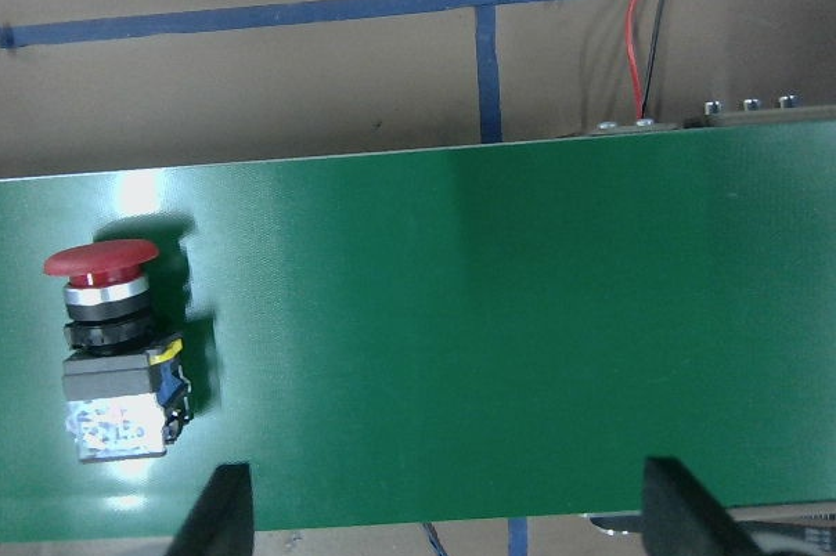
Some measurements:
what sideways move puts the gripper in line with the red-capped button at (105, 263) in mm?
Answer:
119 mm to the left
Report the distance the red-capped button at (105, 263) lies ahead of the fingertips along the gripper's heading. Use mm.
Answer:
approx. 83 mm
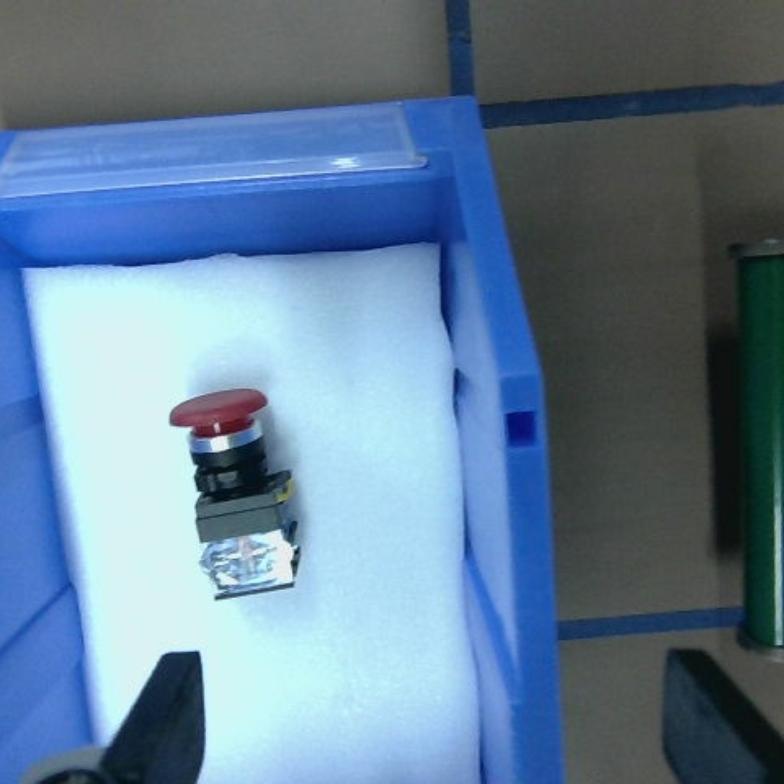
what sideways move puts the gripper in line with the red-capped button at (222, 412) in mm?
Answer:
72 mm to the left
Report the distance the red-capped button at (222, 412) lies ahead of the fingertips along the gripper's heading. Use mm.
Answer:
approx. 124 mm
